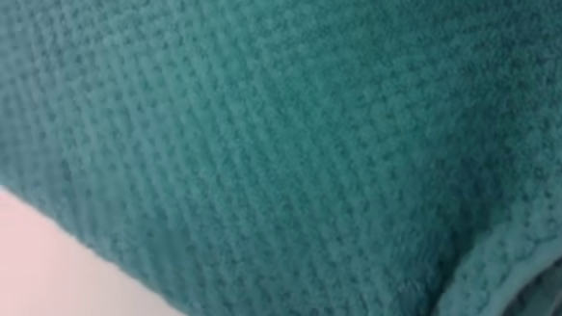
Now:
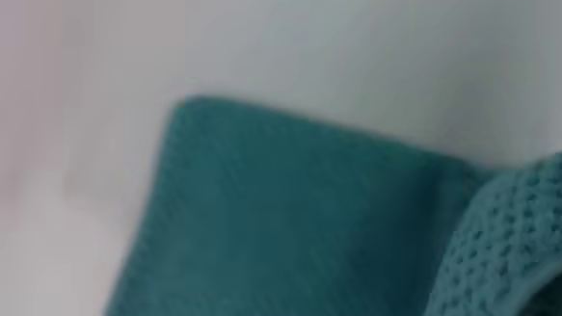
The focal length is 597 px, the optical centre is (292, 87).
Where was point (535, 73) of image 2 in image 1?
out of view
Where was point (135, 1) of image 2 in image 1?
out of view
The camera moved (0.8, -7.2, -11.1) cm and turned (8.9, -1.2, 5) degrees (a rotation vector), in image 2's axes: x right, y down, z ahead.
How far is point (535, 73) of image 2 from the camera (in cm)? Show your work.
Same point in image 1: out of view, so can't triangulate
Estimated depth: about 32.0 cm
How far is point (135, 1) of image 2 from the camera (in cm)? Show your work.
Same point in image 1: out of view, so can't triangulate
Estimated depth: about 38.4 cm
